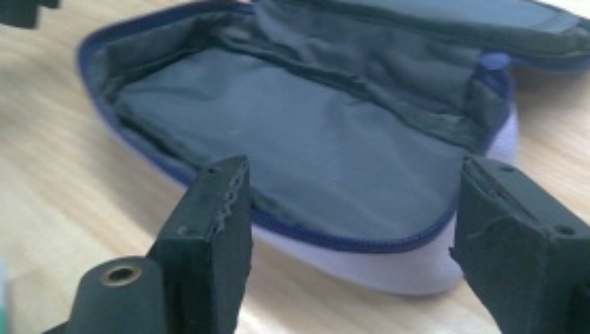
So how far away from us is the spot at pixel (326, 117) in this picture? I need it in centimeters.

24.1

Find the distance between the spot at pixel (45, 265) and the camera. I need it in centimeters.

21.4

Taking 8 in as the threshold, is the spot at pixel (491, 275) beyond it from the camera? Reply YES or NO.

NO.

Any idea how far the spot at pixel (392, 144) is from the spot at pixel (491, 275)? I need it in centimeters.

14.1

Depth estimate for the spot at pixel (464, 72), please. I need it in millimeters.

213

